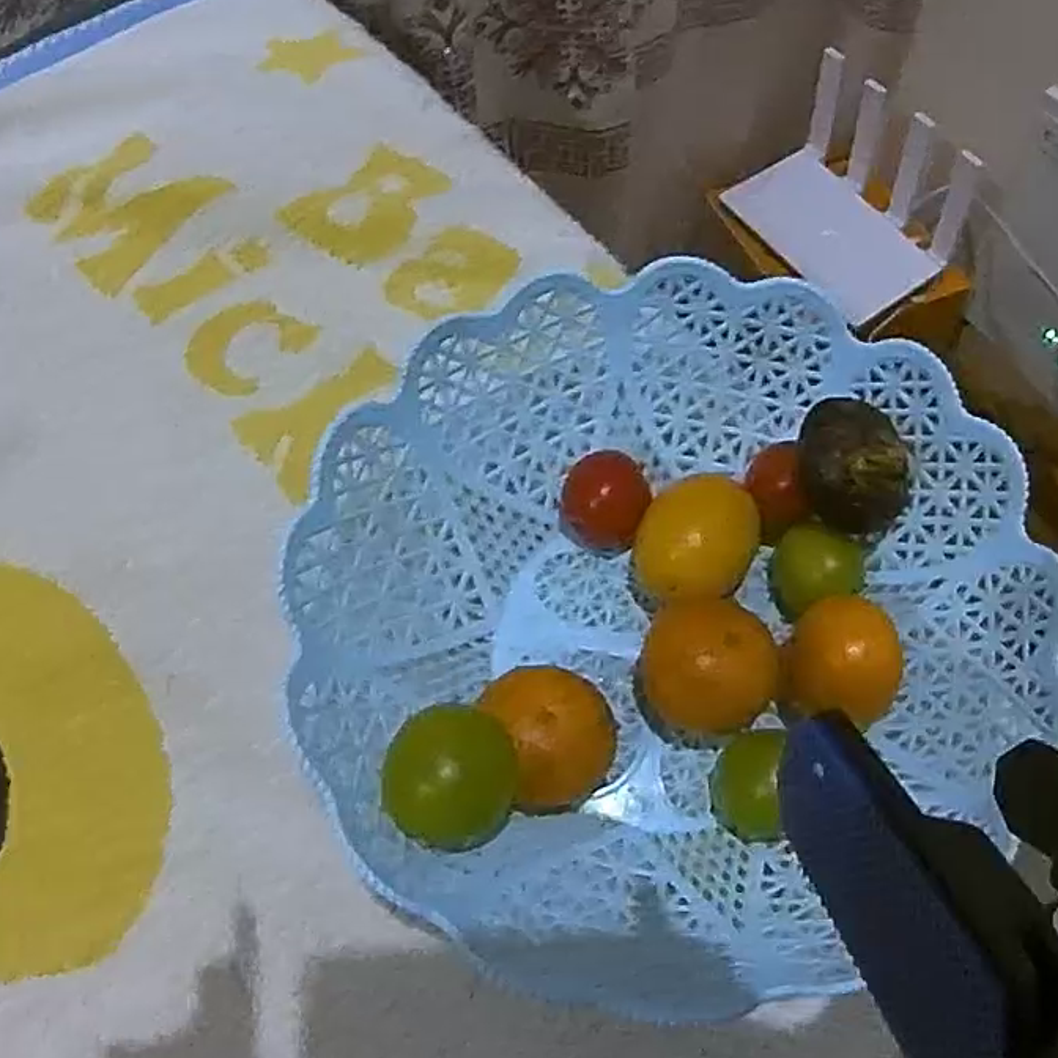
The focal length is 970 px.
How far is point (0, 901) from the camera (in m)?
0.26
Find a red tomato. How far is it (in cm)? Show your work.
Location: (606, 493)
Endpoints: (581, 543), (626, 453)
Apparent size = √((626 − 581)² + (543 − 453)²) = 101 px
Actual size ≈ 3.0 cm
Distance = focal length × actual size / apparent size = 970 × 3.0 / 101 = 28.8 cm
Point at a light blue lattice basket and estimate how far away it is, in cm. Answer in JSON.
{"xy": [432, 572], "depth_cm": 28.2}
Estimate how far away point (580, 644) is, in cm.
27.7
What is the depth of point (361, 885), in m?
0.25
